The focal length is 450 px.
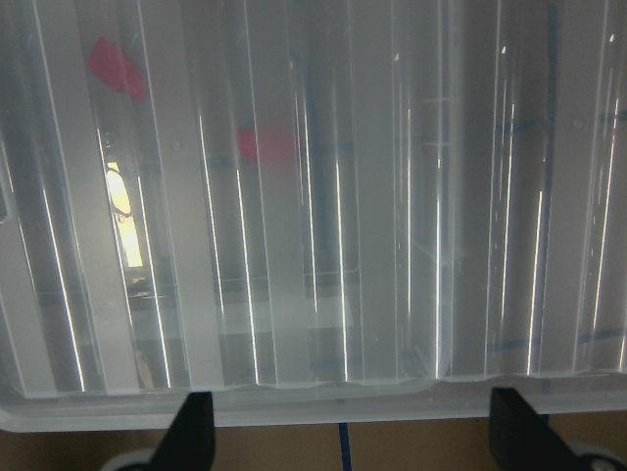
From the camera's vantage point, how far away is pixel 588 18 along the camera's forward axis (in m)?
0.28

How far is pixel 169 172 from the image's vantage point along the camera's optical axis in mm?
308

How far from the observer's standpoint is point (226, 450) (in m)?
0.54

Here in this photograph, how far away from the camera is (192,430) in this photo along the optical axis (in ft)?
0.40

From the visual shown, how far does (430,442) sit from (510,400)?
463 mm

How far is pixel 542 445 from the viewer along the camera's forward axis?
0.367ft

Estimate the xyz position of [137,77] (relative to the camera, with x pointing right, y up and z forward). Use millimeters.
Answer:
(-118, 101, 293)

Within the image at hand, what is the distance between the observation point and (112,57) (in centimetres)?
29.0

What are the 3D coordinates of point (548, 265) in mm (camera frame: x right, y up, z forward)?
(161, -23, 319)

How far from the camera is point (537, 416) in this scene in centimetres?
12.4

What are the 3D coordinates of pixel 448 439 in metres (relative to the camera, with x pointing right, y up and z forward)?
(0.154, -0.248, 0.542)

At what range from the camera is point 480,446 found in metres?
0.55

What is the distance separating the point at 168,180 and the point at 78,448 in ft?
1.35

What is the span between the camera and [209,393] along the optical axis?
14.0cm
